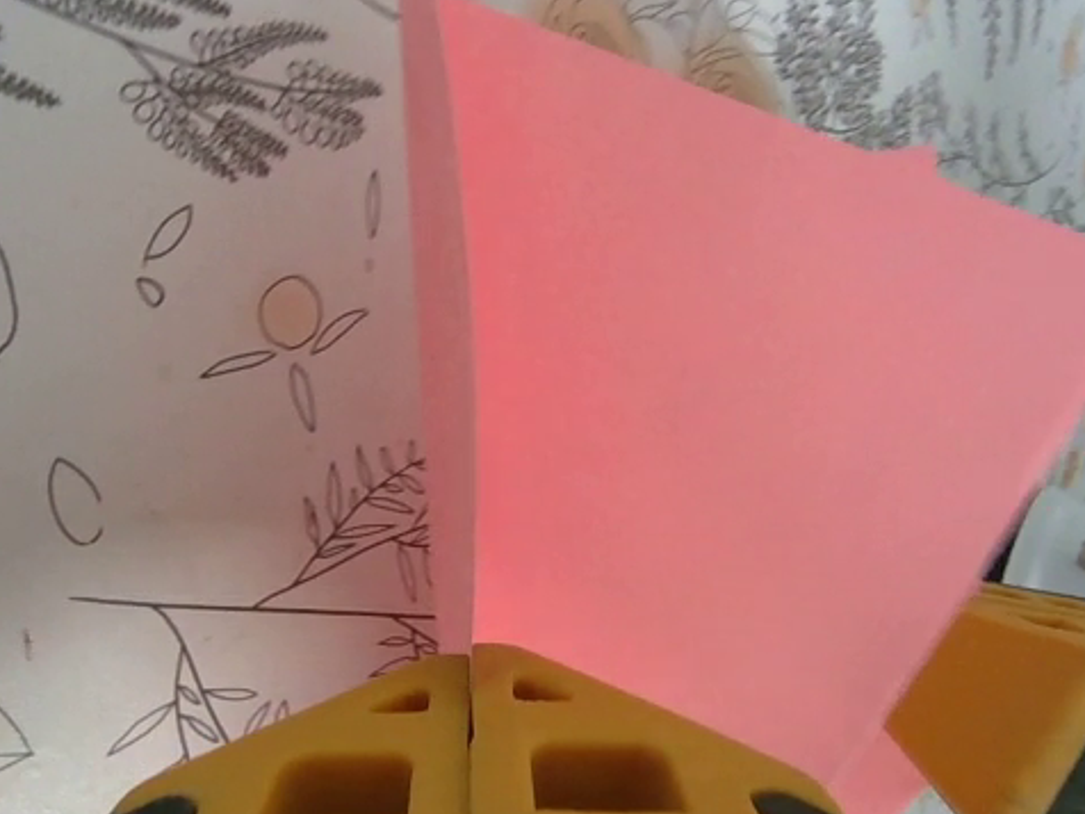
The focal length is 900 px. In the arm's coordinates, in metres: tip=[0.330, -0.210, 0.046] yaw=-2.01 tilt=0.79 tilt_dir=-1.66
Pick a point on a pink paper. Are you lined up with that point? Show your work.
Pink paper: at (753, 381)
Spot straight below the gripper: (282, 586)
Error right in the picture ~ 0.056 m
Error up in the picture ~ 0.024 m
Picture right, in the arm's axes = (cos(yaw), sin(yaw)) = (cos(-2.01), sin(-2.01)) = (-0.425, -0.905)
Picture up, in the arm's axes = (-sin(yaw), cos(yaw)) = (0.905, -0.425)
Move = error right * picture right + error up * picture up = 0.056 * (-0.425, -0.905) + 0.024 * (0.905, -0.425) = (-0.002, -0.061) m
New position = tip + move = (0.330, -0.210) + (-0.002, -0.061) = (0.328, -0.271) m
Length of the move = sqrt((-0.002)**2 + (-0.061)**2) = 0.061 m
Lined up (within 0.02 m)? 0.061 >= 0.02, so no
